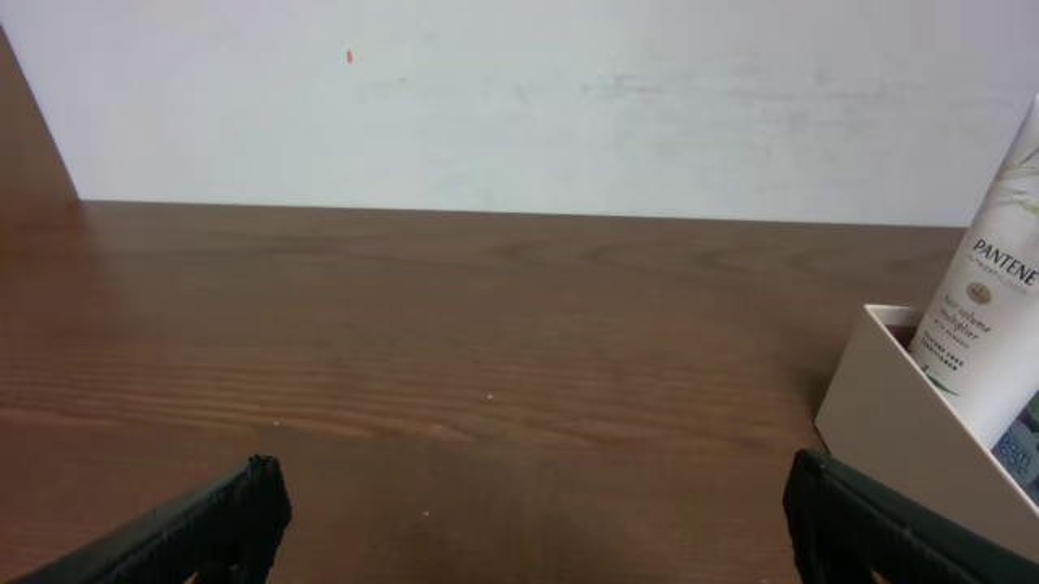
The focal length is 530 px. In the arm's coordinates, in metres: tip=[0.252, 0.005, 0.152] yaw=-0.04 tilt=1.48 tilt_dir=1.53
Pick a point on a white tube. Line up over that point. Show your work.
White tube: at (976, 341)
Going straight down, the gripper lands: below the picture
Offset right in the picture ≈ 0.204 m
Offset up in the picture ≈ 0.124 m
Picture right, in the arm's axes = (cos(yaw), sin(yaw)) = (cos(-0.04), sin(-0.04)) = (0.999, -0.040)
Picture up, in the arm's axes = (-sin(yaw), cos(yaw)) = (0.040, 0.999)
Move = offset right * picture right + offset up * picture up = 0.204 * (0.999, -0.040) + 0.124 * (0.040, 0.999) = (0.209, 0.116) m
New position = tip + move = (0.252, 0.005) + (0.209, 0.116) = (0.461, 0.121) m
Distance to move = sqrt(0.209^2 + 0.116^2) = 0.239 m
Lined up before moving (within 0.02 m)? 0.239 >= 0.02, so no
